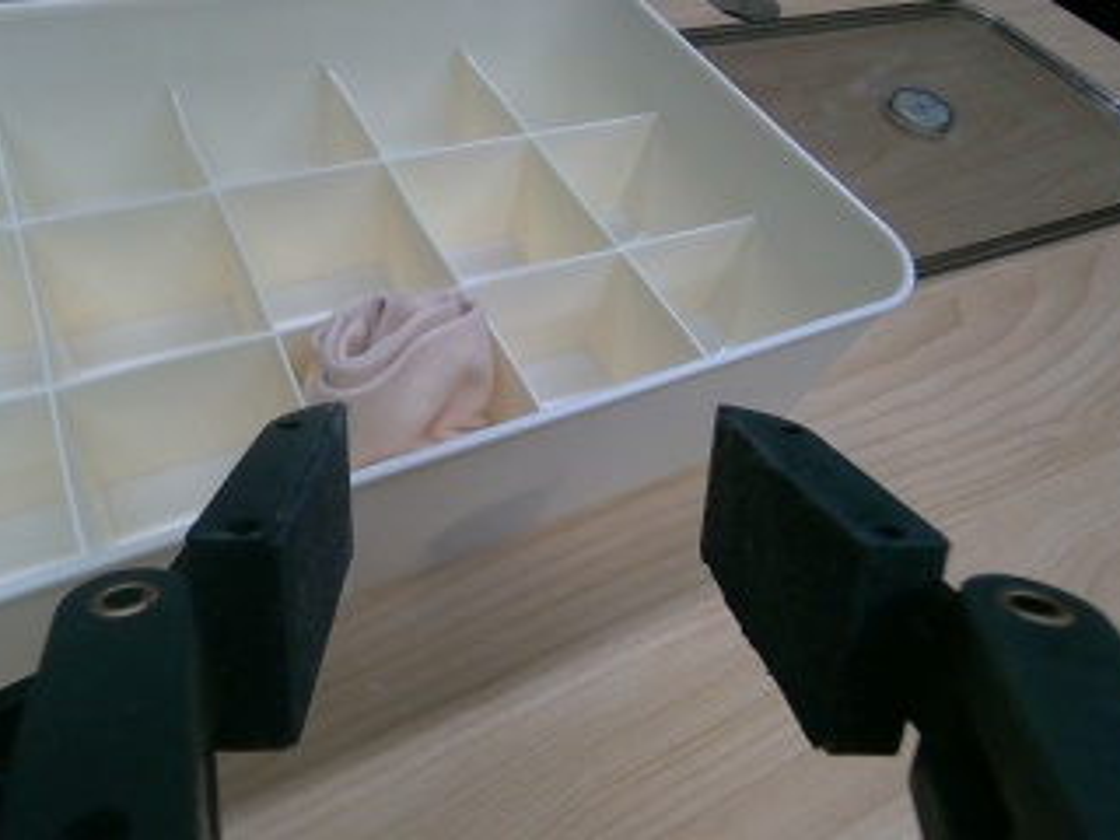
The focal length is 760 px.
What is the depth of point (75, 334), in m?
0.255
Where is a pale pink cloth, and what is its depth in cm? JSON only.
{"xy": [404, 358], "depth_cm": 19.4}
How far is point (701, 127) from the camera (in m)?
0.276
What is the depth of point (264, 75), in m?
0.280
